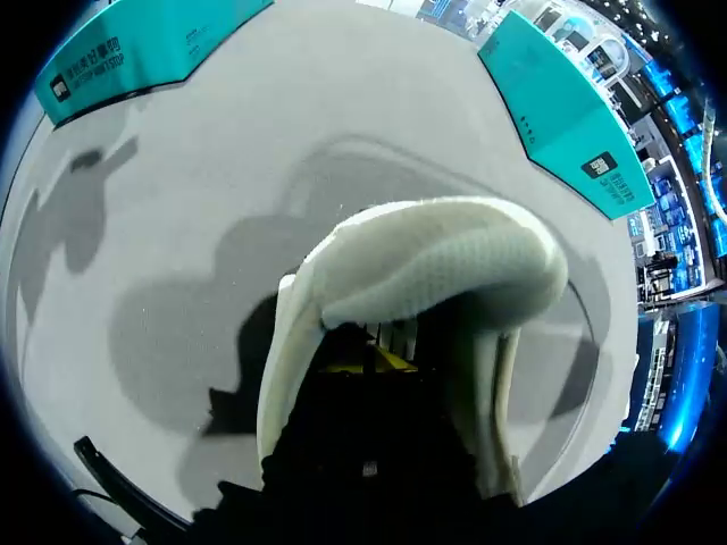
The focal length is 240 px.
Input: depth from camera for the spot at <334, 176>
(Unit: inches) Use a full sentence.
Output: The distance from the camera to the spot at <334, 176> is 6 in.
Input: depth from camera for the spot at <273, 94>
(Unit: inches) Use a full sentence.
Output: The distance from the camera to the spot at <273, 94> is 6 in.
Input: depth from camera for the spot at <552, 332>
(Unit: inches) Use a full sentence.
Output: The distance from the camera to the spot at <552, 332> is 7 in.
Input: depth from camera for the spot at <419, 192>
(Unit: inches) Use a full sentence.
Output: The distance from the camera to the spot at <419, 192> is 7 in.
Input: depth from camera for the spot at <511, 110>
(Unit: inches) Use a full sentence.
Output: The distance from the camera to the spot at <511, 110> is 10 in.
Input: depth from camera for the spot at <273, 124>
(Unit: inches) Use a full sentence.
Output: The distance from the camera to the spot at <273, 124> is 6 in.
